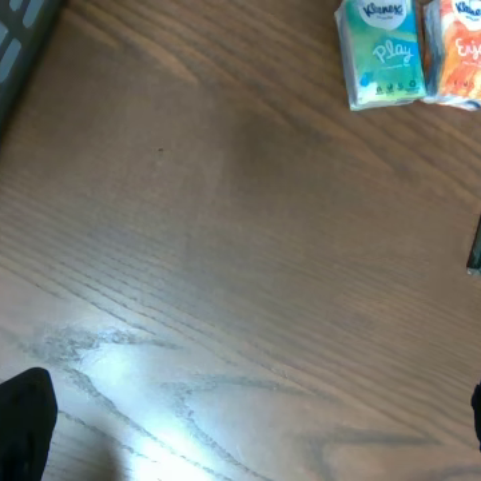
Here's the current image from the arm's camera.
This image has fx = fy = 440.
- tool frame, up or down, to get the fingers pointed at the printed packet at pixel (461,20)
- up
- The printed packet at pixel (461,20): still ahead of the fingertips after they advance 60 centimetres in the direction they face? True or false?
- false
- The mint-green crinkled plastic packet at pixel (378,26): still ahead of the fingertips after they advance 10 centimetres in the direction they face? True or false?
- true
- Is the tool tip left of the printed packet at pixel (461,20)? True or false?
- true
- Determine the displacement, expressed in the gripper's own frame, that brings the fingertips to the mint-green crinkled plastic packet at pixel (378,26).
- 8.1 centimetres to the right, 7.5 centimetres up, 26.4 centimetres forward
